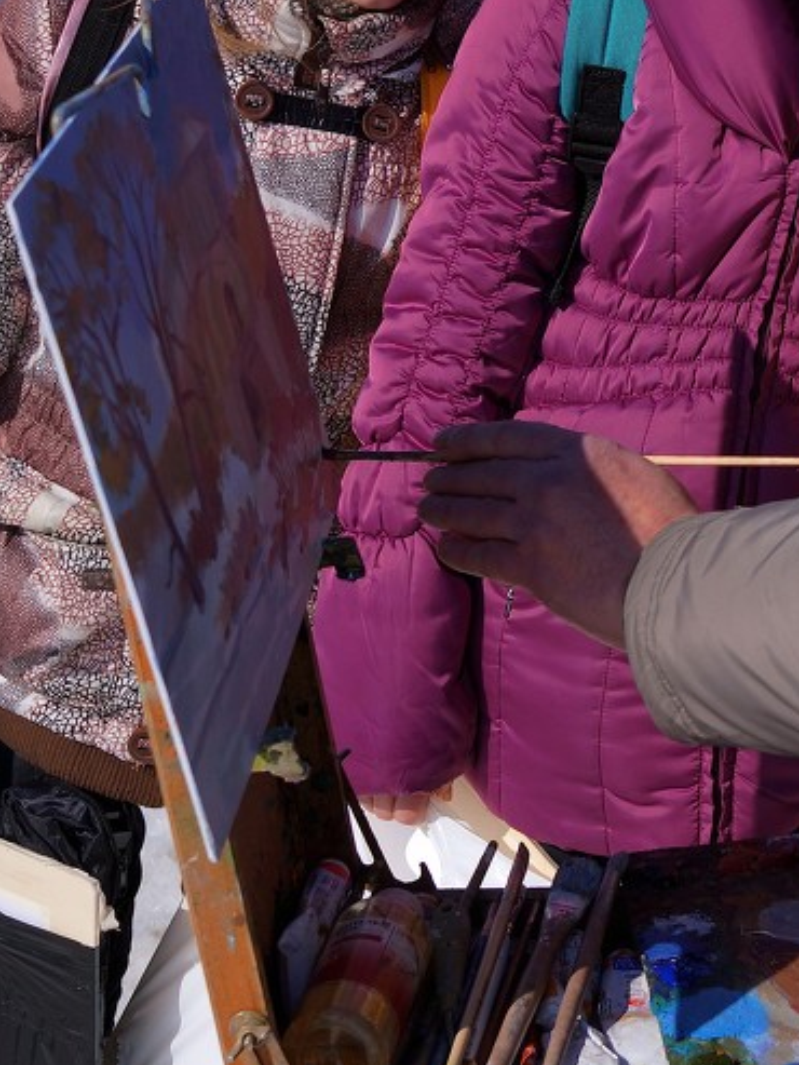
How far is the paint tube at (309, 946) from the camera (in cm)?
169.6
